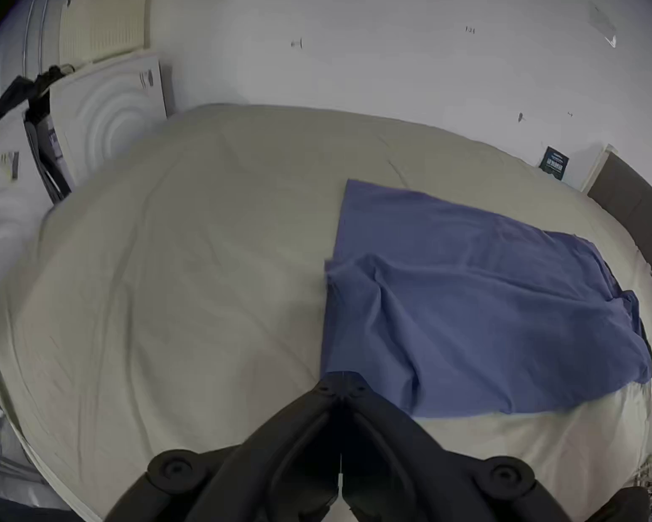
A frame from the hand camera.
Q1. How far away from the viewer does the spot at <237, 370> sit, in inches? Tell me briefly.
A1. I'd say 6.7 inches.

Q2. For this image, determine the depth of the spot at <441, 340>. [inches] Tell me briefly.
A2. Approximately 7.4 inches.

Q3. Which would the camera see as farther away: the spot at <286, 289> or the spot at <273, 384>? Tell me briefly.
A3. the spot at <286, 289>

Q4. Is the spot at <484, 416> more than 10 inches from where the picture was taken? Return a boolean.
A4. False

Q5. Which one is farther, camera-wise: the spot at <177, 201> or the spot at <290, 436>? Tell me briefly.
A5. the spot at <177, 201>

Q6. I'm wondering how far the spot at <237, 370> is from the spot at <484, 416>. [inches] Tell me briefly.
A6. That's roughly 8.5 inches.

